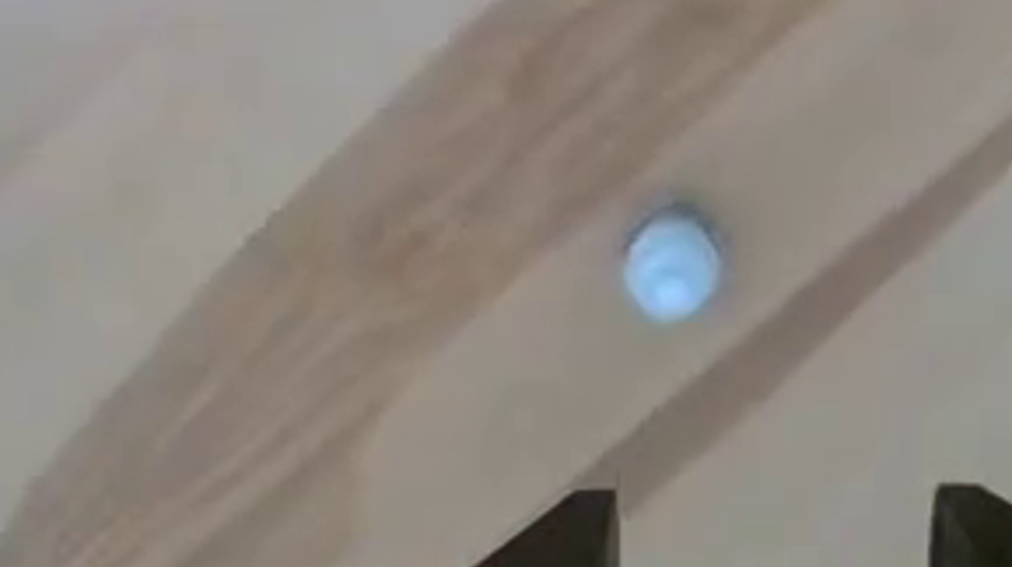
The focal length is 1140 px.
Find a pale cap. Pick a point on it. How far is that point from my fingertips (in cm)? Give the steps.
Where the fingertips would meet: at (784, 544), depth ≈ 11.0 cm
Pale cap: at (667, 260), depth ≈ 23.8 cm
Forward = object depth − fingertip depth = 23.8 − 11.0 = 12.8 cm
Right of the fingertips ≈ -1.3 cm
Down from the fingertips ≈ -3.7 cm
Distance = √(forward² + right² + down²) = √(12.8² + (-1.3)² + (-3.7)²) = 13.4 cm
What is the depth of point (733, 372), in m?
0.266
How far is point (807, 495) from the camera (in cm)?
27.7
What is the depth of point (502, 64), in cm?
24.2
